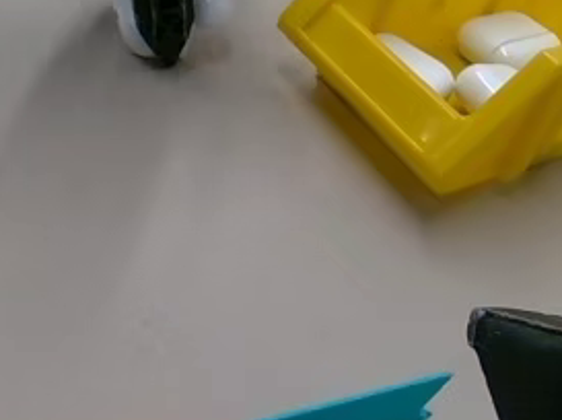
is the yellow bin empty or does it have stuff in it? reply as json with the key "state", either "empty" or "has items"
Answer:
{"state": "has items"}
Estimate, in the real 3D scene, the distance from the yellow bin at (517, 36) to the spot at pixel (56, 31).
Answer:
Roughly 23.5 centimetres.
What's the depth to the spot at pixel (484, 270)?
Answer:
I'd say 34.5 centimetres.
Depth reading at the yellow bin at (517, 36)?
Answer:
Estimated at 44.5 centimetres.
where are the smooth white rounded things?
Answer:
in the yellow bin
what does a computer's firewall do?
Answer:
filters network traffic
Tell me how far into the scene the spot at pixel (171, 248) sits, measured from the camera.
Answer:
That's 31.1 centimetres.
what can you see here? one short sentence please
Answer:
a yellow bin holding white rounded objects, a teal pointed piece at the bottom edge, and dark gripper-like parts at the edges, all over a pale grey surface.
